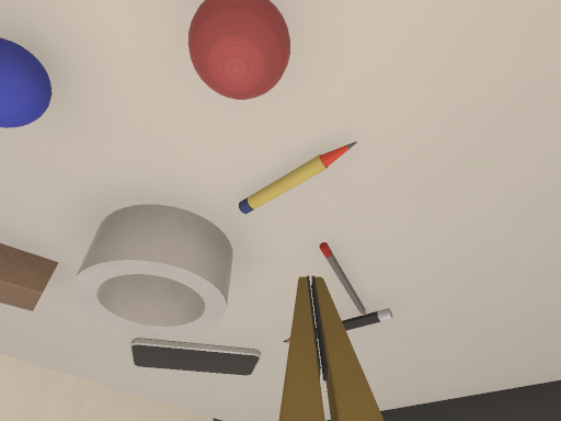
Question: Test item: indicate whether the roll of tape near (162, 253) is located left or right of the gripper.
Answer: The answer is left.

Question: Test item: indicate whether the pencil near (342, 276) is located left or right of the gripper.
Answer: The answer is right.

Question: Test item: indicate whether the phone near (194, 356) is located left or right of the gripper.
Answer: The answer is left.

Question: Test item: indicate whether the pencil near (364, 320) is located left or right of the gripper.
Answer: The answer is right.

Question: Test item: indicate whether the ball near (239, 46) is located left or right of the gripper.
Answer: The answer is left.

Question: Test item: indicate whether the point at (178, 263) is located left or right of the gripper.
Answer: The answer is left.

